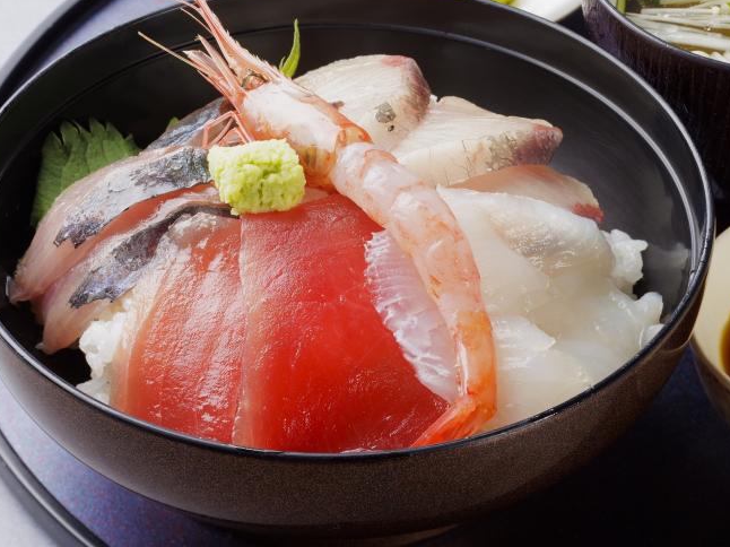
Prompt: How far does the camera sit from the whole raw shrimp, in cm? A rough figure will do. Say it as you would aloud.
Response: thirty-six centimetres

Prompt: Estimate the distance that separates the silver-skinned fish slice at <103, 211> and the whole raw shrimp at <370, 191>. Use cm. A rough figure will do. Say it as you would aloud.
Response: six centimetres

